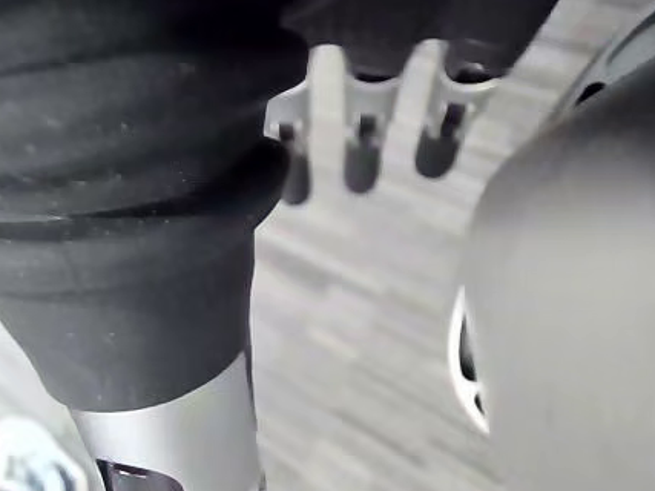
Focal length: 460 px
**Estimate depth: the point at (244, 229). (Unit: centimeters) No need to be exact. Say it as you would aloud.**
seven centimetres

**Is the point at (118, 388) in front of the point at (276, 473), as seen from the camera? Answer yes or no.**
yes

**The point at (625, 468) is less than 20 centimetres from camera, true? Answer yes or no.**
yes

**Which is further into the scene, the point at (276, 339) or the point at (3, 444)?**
the point at (3, 444)

